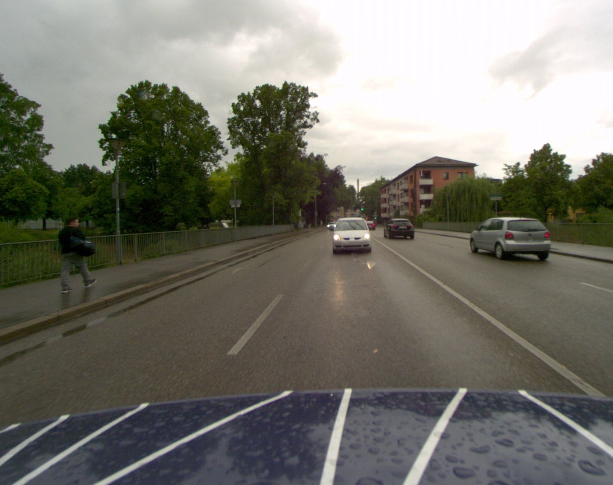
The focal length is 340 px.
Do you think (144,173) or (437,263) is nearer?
(437,263)

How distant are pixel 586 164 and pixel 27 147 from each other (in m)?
93.9

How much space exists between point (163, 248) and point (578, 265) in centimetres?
1542

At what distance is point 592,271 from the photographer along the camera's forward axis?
28.6 ft

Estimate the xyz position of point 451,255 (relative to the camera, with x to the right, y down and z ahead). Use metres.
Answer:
(5.87, 0.53, 13.09)

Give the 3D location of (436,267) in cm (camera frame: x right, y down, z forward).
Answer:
(408, 76, 1024)

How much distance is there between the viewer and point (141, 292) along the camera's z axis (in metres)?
8.36

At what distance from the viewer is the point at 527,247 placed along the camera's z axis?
30.6ft

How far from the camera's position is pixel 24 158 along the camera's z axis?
67461 mm

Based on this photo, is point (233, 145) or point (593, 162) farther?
point (593, 162)

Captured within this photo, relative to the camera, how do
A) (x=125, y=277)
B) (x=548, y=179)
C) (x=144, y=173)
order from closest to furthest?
1. (x=125, y=277)
2. (x=144, y=173)
3. (x=548, y=179)

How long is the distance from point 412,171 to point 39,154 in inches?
2609

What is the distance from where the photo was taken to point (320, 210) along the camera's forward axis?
73.4 m

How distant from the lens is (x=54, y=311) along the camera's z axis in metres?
7.12

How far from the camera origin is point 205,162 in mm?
45832

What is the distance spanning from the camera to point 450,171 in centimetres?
6067

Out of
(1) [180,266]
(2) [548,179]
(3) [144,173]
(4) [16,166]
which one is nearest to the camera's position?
(1) [180,266]

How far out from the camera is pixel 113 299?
761 centimetres

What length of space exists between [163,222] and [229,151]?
46.0 feet

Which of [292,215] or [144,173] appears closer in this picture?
[144,173]

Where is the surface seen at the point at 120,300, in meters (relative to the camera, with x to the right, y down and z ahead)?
(-3.78, 1.16, 7.69)

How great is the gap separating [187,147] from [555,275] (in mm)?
51928

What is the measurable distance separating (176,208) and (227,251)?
1206 inches
